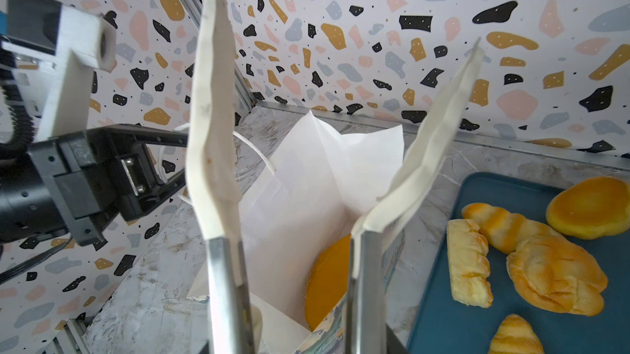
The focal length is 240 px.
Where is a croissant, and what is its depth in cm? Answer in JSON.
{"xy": [505, 228], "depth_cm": 35.1}
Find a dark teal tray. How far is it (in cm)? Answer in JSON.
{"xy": [592, 348], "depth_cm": 28.9}
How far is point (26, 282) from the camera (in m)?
0.51
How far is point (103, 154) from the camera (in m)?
0.16
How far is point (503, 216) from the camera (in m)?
0.36
